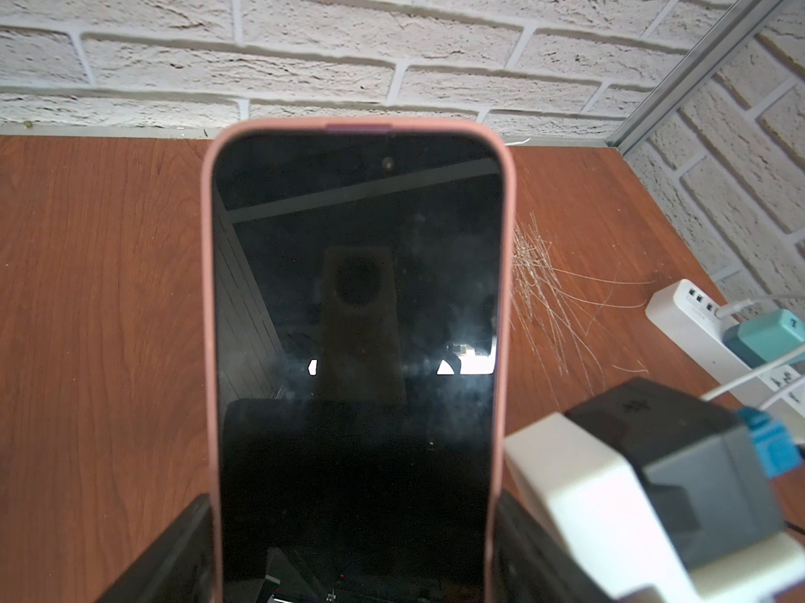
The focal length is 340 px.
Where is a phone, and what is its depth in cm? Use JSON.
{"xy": [359, 216], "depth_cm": 8.1}
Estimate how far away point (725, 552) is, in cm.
7.4
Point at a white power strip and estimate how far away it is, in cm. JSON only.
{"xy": [681, 308], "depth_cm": 35.7}
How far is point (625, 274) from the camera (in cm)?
40.4
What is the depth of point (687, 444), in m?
0.074
